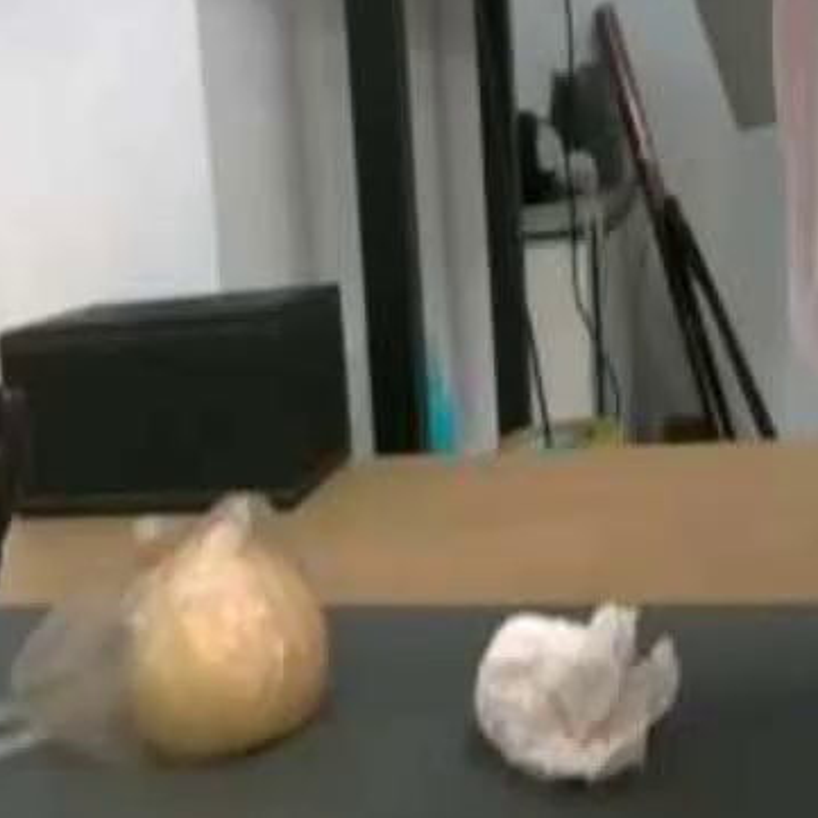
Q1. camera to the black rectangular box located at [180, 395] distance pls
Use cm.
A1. about 66.9 cm

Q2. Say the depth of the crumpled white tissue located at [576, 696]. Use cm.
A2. about 34.8 cm

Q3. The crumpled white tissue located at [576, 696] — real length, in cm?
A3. about 6.9 cm

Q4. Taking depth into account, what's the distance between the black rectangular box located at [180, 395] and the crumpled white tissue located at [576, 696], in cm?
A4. about 38.0 cm

